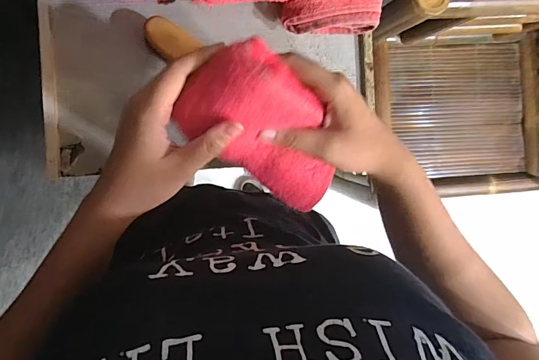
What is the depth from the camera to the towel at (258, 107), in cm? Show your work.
Edge pixels: (186, 79), (333, 178)
Actual size parallel to the image plane ~ 13.2 cm
Apparent size = sqrt((333 - 186)**2 + (178 - 79)**2) = 177 px
Focal length ~ 390 px
Depth = focal length * actual size / apparent size = 390 * 13.2 / 177 = 29.1 cm
